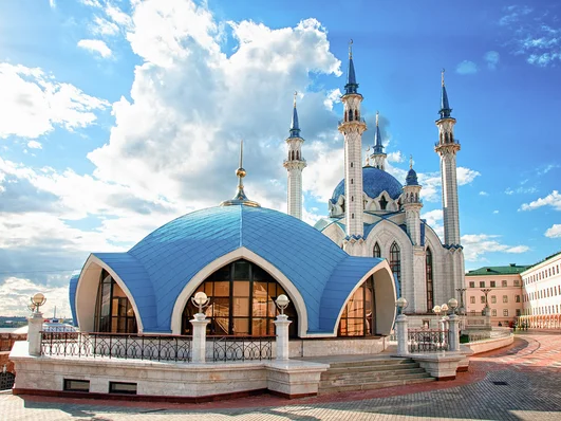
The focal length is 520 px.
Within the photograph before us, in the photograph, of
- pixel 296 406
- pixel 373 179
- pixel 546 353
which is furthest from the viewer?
pixel 373 179

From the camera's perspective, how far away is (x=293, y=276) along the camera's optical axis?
16.6 m

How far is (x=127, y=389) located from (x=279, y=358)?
3845 mm

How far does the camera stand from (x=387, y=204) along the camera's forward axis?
5351 centimetres

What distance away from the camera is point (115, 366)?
12.8 meters

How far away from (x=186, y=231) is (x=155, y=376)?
686 centimetres

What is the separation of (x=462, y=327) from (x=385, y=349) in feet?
85.3

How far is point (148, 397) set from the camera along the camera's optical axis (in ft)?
40.8

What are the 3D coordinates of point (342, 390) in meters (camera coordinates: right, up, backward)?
(1.58, -4.56, -13.10)

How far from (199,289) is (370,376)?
5.82 metres

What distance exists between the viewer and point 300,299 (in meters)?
16.3

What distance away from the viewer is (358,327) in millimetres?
18220

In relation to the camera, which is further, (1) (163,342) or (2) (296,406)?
(1) (163,342)

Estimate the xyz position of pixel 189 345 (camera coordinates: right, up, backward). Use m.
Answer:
(-2.51, -3.73, -14.35)

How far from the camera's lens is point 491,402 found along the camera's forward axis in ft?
38.6

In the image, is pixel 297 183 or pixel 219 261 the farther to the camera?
pixel 297 183

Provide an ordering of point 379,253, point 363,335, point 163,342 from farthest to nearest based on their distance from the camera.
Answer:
point 379,253
point 363,335
point 163,342

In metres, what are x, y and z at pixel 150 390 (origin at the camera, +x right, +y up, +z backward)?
(-3.12, -4.33, -12.45)

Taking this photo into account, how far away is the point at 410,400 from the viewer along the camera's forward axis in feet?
39.4

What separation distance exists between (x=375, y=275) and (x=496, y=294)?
6644cm

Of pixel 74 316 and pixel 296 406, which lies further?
pixel 74 316

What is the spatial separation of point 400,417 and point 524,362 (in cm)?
1256

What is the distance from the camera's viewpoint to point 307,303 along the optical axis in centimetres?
1640
